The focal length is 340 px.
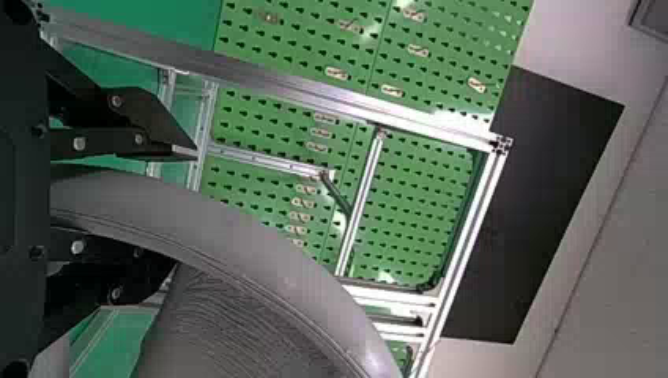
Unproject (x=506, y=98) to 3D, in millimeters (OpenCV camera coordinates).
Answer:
(676, -363, 1319)

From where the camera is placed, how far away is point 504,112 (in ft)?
4.371

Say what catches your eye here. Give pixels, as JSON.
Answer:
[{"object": "wheel", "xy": [237, 237]}]

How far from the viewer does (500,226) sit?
58.13 inches

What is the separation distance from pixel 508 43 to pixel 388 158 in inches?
23.08

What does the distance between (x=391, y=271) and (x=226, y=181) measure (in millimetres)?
709

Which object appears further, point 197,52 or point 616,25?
point 616,25

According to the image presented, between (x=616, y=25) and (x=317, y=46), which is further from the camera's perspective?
(x=616, y=25)

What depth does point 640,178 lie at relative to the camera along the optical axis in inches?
60.48

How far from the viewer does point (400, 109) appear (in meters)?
0.322

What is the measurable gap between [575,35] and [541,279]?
108.5 centimetres

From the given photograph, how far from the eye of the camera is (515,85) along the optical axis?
1314 millimetres

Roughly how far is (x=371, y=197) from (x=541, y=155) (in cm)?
77.9

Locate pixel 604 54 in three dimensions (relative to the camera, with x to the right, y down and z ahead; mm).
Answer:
(1131, -572, 1405)

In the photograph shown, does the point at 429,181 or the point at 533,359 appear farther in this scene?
the point at 533,359

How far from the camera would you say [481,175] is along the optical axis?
14.15 inches

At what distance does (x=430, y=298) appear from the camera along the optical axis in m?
0.381

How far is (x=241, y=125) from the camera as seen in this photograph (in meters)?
1.094
